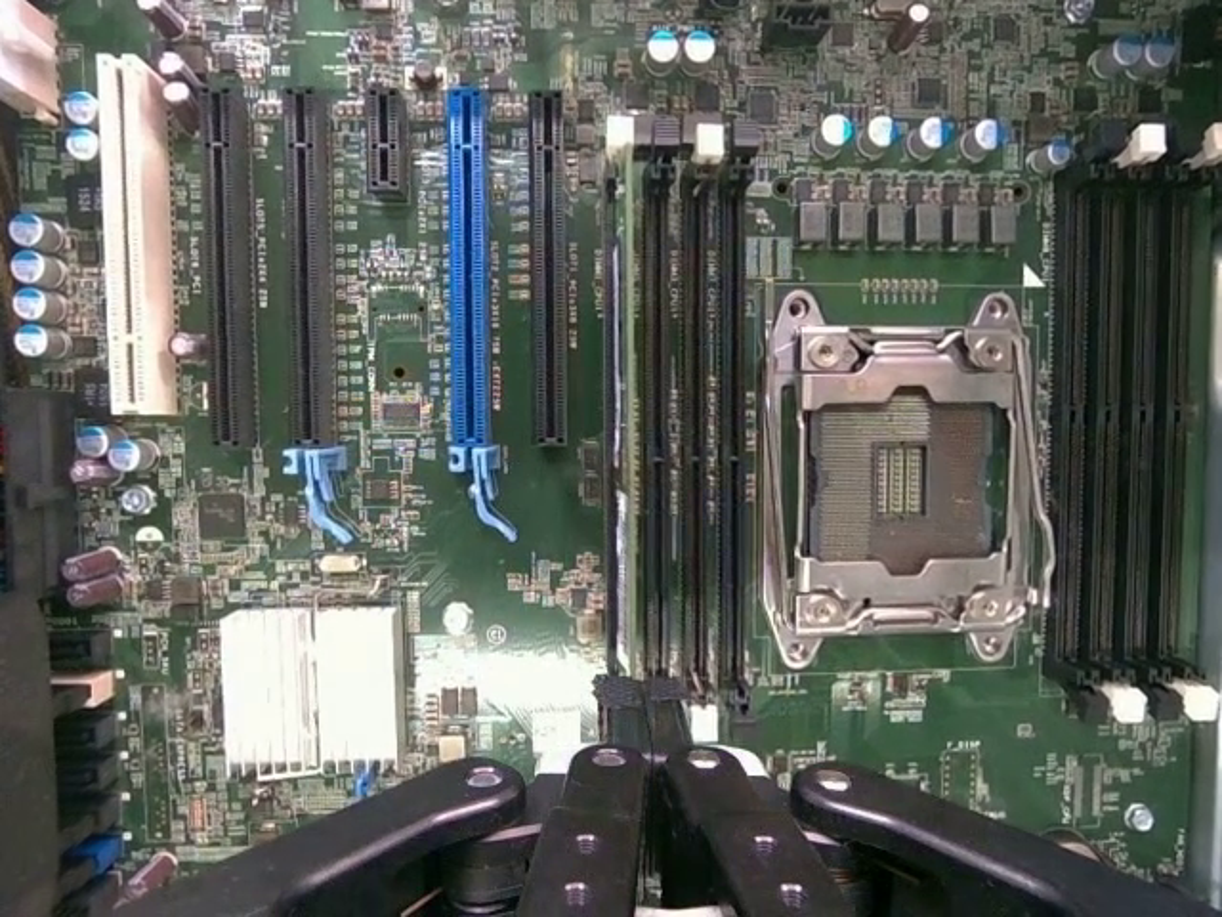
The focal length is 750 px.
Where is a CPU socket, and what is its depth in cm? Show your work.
Location: (905, 520)
Edge pixels: (901, 328), (910, 633)
Span in the image = √((910 - 901)² + (633 - 328)²) = 305 px
Real span ≈ 8.4 cm
Depth = focal length · real span / span in the image = 750 · 8.4 / 305 = 20.7 cm
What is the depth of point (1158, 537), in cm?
21.2
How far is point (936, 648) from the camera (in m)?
0.214
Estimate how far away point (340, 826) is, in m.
0.087
